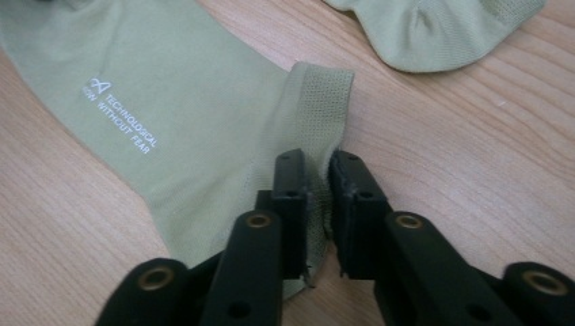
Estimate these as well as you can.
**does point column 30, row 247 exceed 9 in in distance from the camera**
no

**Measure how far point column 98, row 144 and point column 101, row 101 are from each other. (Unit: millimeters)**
20 mm

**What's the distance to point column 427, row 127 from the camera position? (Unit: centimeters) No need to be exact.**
12 cm

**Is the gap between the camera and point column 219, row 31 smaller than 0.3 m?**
yes

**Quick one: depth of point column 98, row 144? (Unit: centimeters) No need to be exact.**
12 cm

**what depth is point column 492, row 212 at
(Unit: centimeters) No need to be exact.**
11 cm

